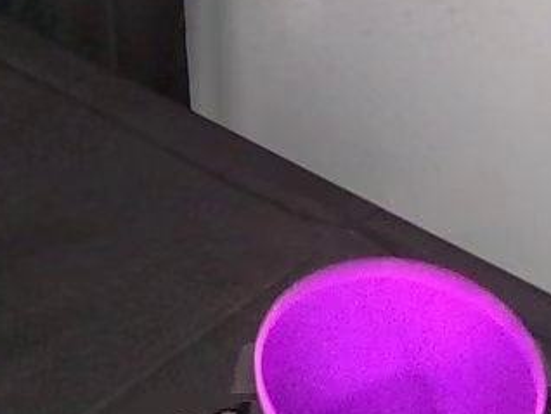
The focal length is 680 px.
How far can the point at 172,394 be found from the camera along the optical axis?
1.078 ft

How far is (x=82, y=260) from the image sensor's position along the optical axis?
1.337ft

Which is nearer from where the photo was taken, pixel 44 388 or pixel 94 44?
pixel 44 388

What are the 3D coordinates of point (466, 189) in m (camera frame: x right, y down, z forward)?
(0.205, -0.019, 0.716)

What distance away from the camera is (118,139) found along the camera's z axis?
52.1 centimetres

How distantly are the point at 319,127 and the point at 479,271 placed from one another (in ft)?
1.57

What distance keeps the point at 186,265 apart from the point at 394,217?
0.442ft

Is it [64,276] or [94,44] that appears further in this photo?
[94,44]

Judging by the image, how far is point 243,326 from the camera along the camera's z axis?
36.4cm

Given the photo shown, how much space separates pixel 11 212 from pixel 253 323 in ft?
0.60

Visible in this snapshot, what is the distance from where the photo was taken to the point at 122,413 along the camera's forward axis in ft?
1.05

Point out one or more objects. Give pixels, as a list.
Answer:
- purple cup [401,376]

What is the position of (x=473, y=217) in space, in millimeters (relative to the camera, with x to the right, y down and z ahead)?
(215, 11, 724)

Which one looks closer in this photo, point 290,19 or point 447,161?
point 447,161

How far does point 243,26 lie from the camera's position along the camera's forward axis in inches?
34.42

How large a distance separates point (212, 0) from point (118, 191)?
50.8cm

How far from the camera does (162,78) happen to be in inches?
32.40

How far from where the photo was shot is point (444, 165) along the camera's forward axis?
2.380 feet
